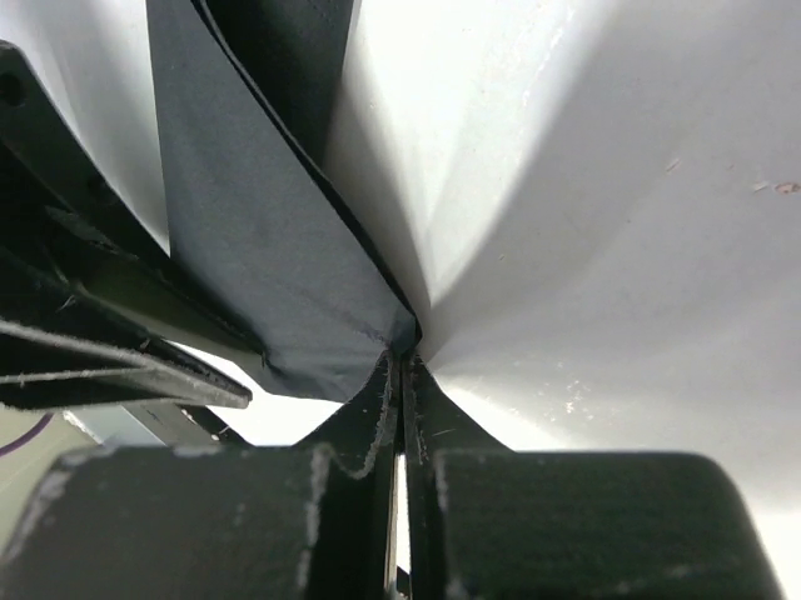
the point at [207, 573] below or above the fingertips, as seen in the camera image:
Below
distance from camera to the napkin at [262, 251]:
14.9cm
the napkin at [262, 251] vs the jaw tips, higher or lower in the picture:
Higher
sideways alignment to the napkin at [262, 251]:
Left by 4.3cm
